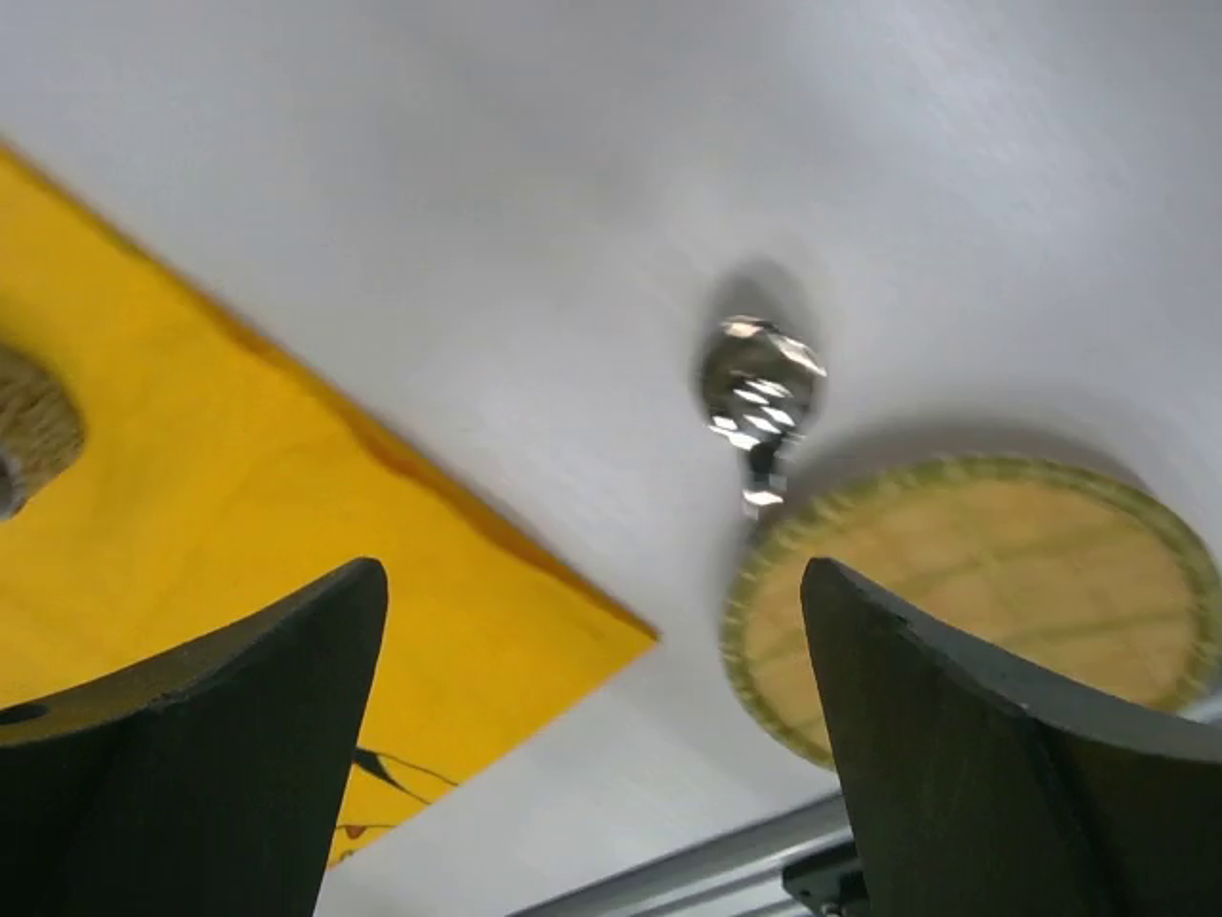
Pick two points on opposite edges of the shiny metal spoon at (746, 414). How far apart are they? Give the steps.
Actual size ~ 3.4 cm
Edges: (701, 398), (798, 434)
Size in pixels = sqrt((798 - 701)**2 + (434 - 398)**2) = 103 px
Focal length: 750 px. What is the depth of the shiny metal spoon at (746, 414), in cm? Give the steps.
Depth = focal length * actual size / size in pixels = 750 * 3.4 / 103 = 24.8 cm
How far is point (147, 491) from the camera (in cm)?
34.3
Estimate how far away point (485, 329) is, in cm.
26.8
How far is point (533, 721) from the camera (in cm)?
39.1
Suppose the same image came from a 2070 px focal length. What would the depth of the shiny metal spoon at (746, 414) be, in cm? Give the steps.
Depth = focal length * actual size / size in pixels = 2070 * 3.4 / 103 = 68.3 cm
